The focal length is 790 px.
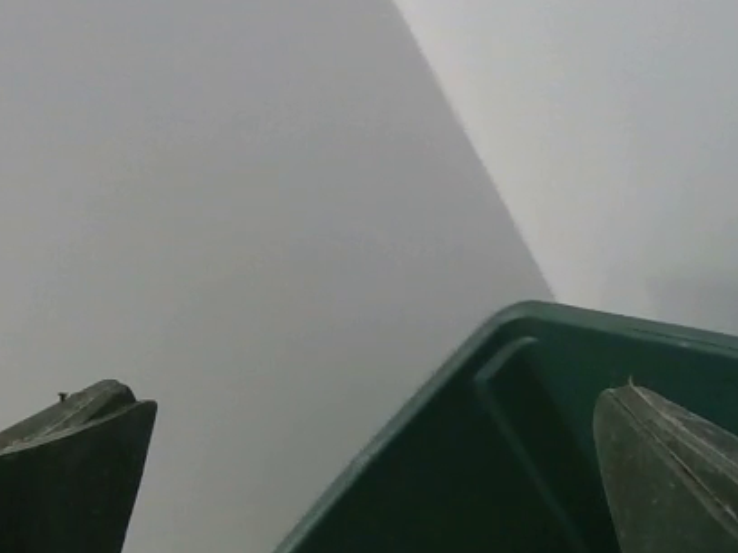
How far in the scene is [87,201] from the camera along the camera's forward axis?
0.39 m

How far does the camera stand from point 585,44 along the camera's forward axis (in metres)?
0.36

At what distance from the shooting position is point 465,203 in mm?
503

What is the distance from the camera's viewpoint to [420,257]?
0.49m

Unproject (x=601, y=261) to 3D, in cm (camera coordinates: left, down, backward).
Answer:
(-14.0, -0.9, -47.1)

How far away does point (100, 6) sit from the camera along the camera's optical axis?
1.227 feet

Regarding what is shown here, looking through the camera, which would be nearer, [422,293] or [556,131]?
[556,131]

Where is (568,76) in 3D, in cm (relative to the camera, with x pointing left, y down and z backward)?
(-9.8, -9.8, -38.5)

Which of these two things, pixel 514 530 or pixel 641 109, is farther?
pixel 514 530

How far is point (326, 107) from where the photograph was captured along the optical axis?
1.452ft

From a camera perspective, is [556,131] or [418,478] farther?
[556,131]

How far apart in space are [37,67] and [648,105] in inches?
10.99

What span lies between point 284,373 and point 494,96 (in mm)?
201

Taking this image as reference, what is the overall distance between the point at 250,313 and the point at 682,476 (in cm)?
35.7

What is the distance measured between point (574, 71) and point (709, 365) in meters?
0.15

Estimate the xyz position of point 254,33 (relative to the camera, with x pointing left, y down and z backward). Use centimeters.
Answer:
(6.0, -12.6, -41.4)

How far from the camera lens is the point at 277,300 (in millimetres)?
453

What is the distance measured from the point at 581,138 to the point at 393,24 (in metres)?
0.13

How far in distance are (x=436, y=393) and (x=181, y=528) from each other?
0.602 ft

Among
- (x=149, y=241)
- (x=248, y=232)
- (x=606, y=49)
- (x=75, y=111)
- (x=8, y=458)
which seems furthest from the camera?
(x=248, y=232)

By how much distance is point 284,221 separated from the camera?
44.4 cm

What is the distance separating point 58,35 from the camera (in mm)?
367

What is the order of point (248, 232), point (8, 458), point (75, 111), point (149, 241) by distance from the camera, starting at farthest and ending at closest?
point (248, 232) > point (149, 241) > point (75, 111) > point (8, 458)
